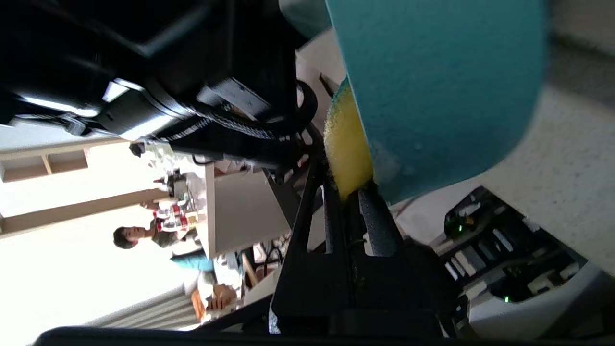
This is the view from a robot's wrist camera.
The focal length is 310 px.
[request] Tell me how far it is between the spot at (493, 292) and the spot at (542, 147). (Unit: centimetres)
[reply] 96.3
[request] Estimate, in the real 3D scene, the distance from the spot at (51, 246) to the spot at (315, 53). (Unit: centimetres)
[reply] 381.9
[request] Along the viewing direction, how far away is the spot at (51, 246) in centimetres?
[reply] 311.2
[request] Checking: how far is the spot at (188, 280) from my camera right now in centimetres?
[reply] 410.1
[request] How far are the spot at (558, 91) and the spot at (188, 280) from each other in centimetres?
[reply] 451.6
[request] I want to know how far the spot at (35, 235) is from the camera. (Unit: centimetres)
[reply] 300.9
